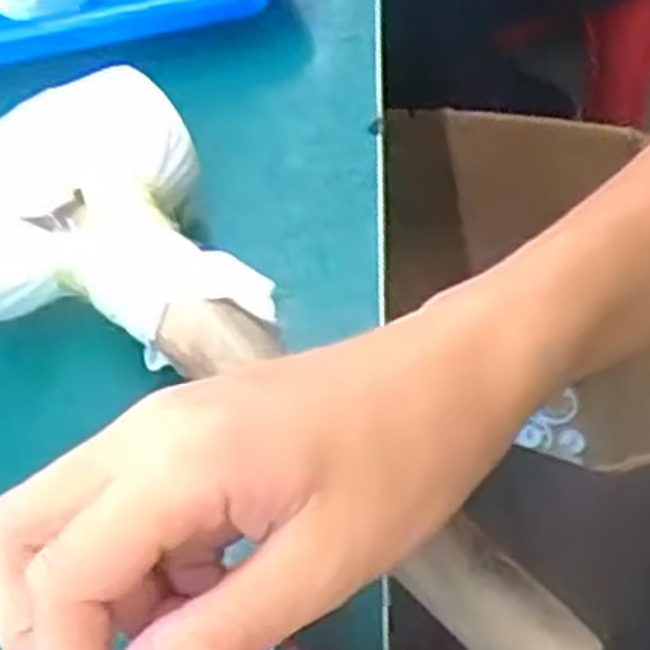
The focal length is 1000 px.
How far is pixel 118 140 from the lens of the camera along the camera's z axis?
0.378 metres

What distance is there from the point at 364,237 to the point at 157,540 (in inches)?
8.12

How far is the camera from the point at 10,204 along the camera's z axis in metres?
0.359

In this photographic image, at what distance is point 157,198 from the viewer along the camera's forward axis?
38.8 centimetres

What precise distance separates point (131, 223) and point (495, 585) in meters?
0.181

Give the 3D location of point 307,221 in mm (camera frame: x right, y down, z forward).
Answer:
(-7, -42, 423)

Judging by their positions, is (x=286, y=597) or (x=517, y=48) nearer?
(x=286, y=597)

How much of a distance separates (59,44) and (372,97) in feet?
0.465

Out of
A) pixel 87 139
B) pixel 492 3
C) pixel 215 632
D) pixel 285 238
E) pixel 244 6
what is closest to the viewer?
pixel 215 632

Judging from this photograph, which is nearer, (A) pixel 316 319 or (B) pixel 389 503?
(B) pixel 389 503

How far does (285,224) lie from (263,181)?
0.023 meters

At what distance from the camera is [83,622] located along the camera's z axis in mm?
232

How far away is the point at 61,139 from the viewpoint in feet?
1.230

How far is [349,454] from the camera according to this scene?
23.9 cm

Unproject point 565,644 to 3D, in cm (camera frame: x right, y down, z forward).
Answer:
(7.0, 9.3, 28.1)

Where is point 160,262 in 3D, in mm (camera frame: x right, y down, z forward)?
(-56, -21, 358)

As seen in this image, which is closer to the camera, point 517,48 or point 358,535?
point 358,535

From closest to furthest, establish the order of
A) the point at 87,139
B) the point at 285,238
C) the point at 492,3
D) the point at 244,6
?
the point at 87,139, the point at 285,238, the point at 244,6, the point at 492,3

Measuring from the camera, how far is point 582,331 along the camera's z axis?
27.4 cm

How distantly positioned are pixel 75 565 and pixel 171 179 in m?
0.192

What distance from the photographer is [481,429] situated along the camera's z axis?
0.837ft

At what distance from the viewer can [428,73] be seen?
1.042 meters

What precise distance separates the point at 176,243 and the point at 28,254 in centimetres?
5.0
